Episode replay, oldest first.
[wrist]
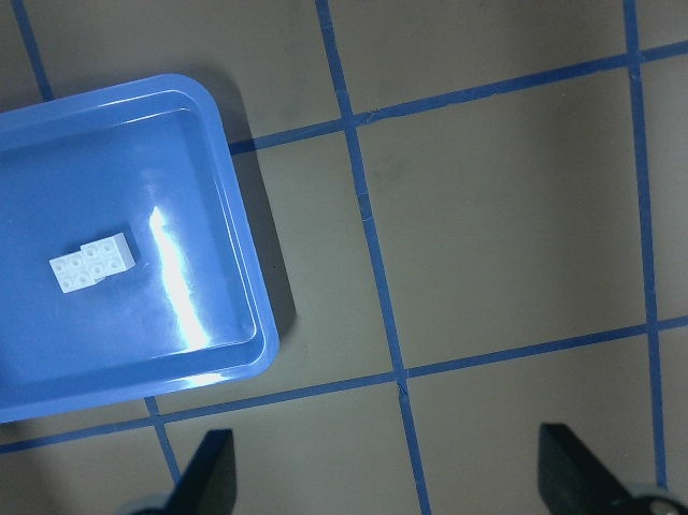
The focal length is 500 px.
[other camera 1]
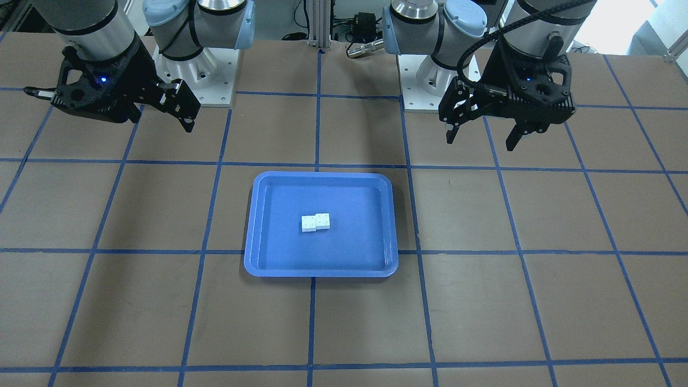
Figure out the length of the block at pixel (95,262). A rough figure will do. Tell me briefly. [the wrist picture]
Roughly 3 in.
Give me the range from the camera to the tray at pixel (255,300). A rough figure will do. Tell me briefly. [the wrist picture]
Its depth is about 17 in.
